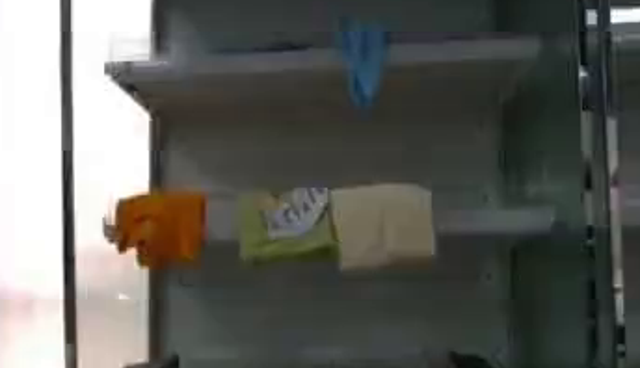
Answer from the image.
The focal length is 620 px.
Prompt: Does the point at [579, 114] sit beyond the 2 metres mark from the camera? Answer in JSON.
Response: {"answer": false}

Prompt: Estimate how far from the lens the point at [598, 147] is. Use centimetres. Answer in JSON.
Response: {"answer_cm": 106.6}

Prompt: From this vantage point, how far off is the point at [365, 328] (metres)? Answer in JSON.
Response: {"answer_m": 1.529}

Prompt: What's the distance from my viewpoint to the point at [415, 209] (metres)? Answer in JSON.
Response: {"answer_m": 1.196}

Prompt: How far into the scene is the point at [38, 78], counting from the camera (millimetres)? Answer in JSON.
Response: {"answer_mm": 1935}

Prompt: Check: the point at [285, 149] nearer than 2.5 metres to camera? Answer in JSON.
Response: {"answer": true}

